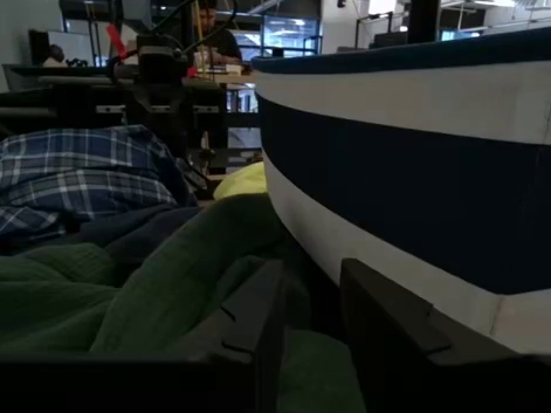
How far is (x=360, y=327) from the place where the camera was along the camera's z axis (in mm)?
86

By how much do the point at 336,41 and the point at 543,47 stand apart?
16.161 ft

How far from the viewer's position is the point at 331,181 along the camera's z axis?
239 millimetres

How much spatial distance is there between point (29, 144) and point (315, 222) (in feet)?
1.076

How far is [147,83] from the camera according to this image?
553 millimetres

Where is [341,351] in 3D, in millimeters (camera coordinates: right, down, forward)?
(34, 76, 198)

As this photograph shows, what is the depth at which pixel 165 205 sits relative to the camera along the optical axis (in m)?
0.401

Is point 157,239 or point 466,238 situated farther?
point 157,239

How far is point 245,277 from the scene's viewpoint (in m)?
0.230

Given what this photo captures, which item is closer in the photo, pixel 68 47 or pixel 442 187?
pixel 442 187

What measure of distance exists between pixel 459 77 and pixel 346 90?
2.61 inches

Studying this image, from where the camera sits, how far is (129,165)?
424mm

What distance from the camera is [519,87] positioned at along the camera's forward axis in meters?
0.132

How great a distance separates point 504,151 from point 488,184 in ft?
0.048

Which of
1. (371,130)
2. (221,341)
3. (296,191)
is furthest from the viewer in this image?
(296,191)

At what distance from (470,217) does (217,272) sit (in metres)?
0.140

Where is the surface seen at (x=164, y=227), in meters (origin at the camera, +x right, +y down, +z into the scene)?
(-0.102, 0.020, 0.349)

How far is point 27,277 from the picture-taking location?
0.247 m

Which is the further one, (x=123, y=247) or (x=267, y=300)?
(x=123, y=247)

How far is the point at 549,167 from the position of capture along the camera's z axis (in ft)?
0.445

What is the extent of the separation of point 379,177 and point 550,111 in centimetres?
8.3

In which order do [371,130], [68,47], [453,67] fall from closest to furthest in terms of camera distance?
[453,67] < [371,130] < [68,47]

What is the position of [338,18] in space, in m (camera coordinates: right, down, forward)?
(0.755, -2.255, 4.541)
